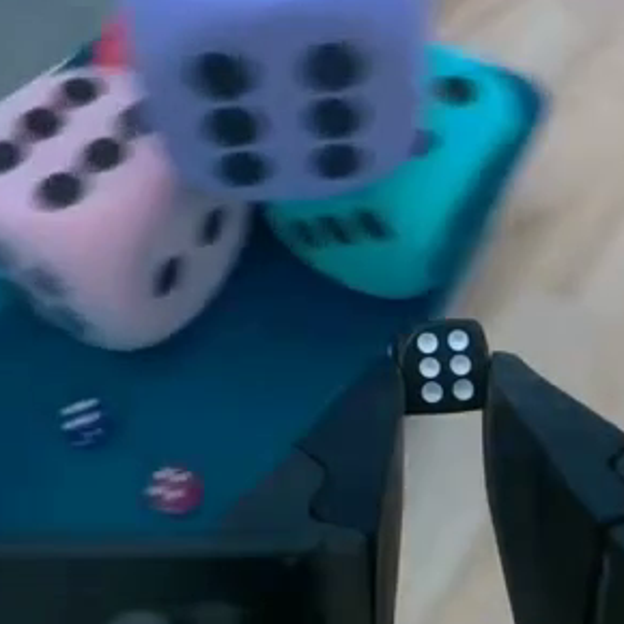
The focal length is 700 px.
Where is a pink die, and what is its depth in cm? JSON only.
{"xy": [72, 214], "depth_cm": 22.3}
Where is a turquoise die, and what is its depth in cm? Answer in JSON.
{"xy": [384, 235], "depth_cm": 25.7}
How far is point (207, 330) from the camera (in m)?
0.291
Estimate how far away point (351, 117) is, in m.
0.197
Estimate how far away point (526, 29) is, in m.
0.414
